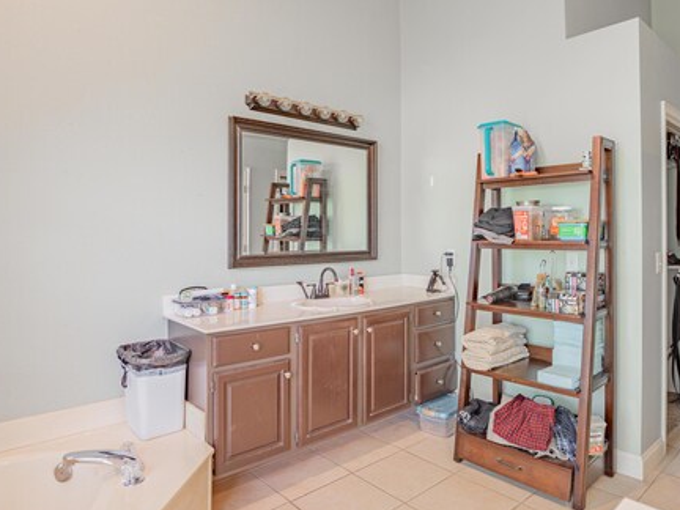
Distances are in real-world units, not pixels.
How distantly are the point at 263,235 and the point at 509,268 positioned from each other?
171 cm

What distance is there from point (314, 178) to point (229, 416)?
1733 mm

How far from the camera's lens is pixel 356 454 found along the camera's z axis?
9.96 ft

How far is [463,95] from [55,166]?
269 centimetres

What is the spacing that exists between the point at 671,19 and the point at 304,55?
131 inches

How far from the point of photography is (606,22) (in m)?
3.20

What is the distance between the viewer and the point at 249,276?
3250 millimetres

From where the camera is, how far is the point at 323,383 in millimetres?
2896

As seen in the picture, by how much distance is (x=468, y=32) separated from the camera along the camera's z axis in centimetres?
346

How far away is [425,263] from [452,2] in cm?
209

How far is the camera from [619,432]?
8.66ft

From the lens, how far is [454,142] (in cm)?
359

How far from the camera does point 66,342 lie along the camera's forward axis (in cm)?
261

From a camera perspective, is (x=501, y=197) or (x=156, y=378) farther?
(x=501, y=197)

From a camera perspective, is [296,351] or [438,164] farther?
[438,164]

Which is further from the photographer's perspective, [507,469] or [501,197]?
[501,197]

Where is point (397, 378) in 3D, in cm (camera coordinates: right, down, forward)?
(40, 84, 326)

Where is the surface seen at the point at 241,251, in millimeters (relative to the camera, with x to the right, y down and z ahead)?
(-633, -33, 3182)

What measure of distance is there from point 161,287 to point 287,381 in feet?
3.03

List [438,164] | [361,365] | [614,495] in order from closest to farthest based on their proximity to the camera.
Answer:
[614,495]
[361,365]
[438,164]

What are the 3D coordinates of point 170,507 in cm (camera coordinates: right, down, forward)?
(-65, 99, 198)

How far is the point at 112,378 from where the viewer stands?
2.75m

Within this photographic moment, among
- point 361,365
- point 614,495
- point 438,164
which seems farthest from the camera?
point 438,164
